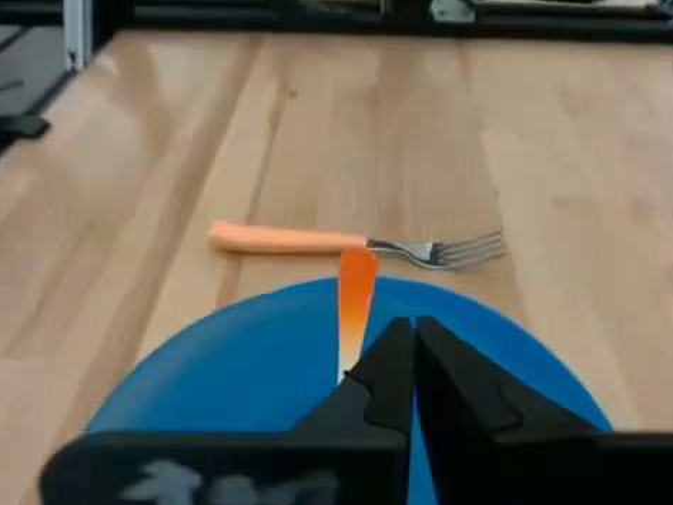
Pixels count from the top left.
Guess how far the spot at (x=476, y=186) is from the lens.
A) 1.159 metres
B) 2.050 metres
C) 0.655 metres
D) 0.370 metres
D)
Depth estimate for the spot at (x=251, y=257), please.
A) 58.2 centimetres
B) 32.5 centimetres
B)
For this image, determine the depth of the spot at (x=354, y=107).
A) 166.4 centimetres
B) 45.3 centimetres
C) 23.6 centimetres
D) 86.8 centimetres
B)
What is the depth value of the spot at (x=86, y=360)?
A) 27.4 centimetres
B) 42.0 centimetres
A)
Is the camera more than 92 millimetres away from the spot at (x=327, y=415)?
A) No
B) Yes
A)
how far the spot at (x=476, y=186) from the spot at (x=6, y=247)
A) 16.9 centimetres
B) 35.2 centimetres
B)
